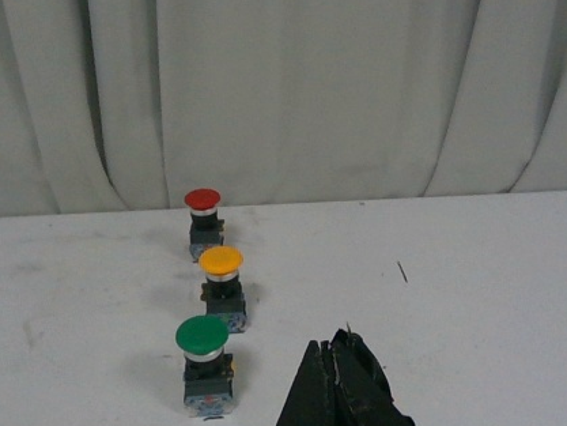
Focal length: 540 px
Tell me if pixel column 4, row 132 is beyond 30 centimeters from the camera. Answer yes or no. yes
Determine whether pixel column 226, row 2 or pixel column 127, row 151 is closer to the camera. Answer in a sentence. Of pixel column 226, row 2 and pixel column 127, row 151, nearest the camera position is pixel column 226, row 2.
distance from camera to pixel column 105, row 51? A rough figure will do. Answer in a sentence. Pixel column 105, row 51 is at a depth of 57 centimeters.
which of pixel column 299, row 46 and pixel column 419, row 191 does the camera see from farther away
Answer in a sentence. Comparing pixel column 419, row 191 and pixel column 299, row 46, the more distant object is pixel column 419, row 191.
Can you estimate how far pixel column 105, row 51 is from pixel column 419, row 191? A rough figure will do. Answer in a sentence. In the real scene, pixel column 419, row 191 and pixel column 105, row 51 are separated by 42 centimeters, point to point.
